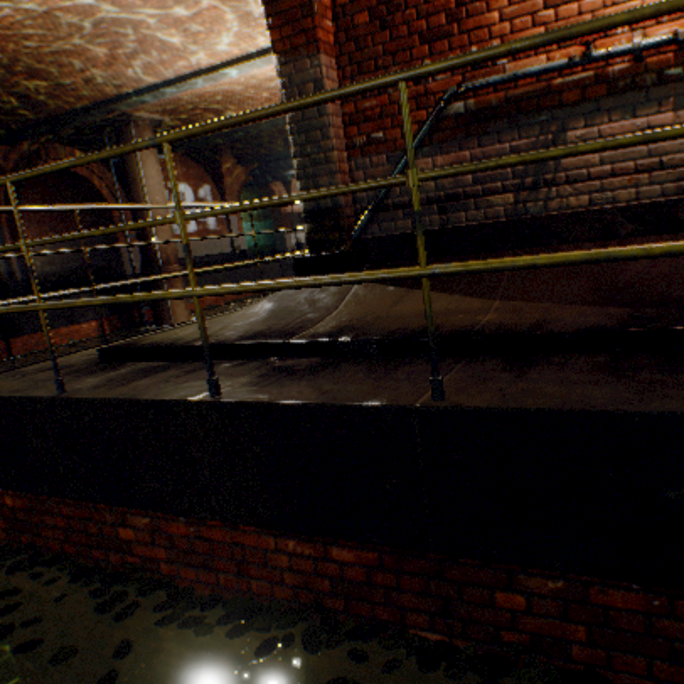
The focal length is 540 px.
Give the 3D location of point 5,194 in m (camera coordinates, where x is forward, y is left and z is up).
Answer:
(16.59, 9.63, 4.30)

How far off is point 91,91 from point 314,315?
11.1 m

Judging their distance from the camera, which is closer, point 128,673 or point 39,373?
point 128,673

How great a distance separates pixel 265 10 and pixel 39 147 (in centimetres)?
1468

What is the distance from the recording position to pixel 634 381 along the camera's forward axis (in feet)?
6.93

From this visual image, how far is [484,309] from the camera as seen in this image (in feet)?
11.2

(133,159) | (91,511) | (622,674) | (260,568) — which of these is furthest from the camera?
(133,159)

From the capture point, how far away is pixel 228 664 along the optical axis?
340cm

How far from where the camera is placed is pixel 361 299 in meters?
4.19

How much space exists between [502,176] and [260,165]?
22.7m

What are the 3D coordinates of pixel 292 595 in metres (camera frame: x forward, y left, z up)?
(2.98, 0.25, -1.37)

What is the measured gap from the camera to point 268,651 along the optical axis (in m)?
2.72

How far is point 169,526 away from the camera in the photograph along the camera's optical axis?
335 cm

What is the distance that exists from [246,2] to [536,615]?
9.87 m

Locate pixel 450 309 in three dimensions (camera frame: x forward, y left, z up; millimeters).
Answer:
(3573, -748, 225)

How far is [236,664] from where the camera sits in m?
3.36

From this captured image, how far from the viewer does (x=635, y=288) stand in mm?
3116

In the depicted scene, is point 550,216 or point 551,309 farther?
point 550,216

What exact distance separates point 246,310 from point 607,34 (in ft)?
11.2

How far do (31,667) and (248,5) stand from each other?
9434mm

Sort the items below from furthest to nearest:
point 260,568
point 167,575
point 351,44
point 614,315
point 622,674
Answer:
point 351,44 > point 167,575 > point 260,568 > point 614,315 > point 622,674

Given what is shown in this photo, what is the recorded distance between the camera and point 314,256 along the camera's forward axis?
15.4 ft

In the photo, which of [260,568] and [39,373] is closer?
[260,568]
